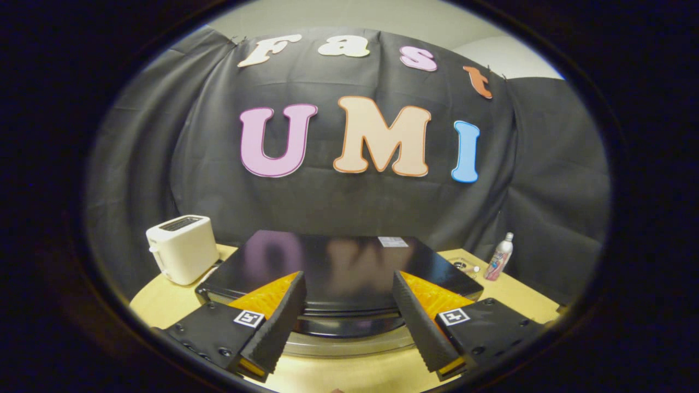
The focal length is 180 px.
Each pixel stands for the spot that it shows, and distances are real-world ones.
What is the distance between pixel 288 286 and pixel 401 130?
0.653m

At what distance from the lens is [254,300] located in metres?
0.086

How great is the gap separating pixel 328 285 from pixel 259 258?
0.112 meters

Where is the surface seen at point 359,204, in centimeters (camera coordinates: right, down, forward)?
(2.2, 0.4, 63.2)

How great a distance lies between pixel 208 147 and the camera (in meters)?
0.514

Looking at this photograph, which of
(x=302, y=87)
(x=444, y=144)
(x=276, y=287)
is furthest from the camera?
(x=444, y=144)

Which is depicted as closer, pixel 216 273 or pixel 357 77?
pixel 216 273

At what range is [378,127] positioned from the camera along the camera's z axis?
57.9 cm

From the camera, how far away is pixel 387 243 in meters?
0.318

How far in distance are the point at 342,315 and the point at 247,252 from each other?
173mm

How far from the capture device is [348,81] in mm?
526

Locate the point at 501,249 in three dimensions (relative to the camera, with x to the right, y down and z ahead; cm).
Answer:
(46.9, 16.7, 40.2)

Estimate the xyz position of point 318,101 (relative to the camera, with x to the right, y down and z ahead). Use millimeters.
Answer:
(-126, -418, 532)

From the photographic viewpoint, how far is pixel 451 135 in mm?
620

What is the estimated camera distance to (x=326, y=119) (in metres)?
0.551

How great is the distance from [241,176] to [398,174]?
1.902ft

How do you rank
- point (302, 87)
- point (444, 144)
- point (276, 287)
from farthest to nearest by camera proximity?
point (444, 144) > point (302, 87) > point (276, 287)

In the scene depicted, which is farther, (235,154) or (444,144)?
(444,144)

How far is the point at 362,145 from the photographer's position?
0.587 metres

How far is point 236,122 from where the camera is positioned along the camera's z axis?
20.15 inches

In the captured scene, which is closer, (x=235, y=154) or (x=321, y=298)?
(x=321, y=298)

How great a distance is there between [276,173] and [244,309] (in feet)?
1.874

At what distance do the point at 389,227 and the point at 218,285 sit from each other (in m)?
0.604
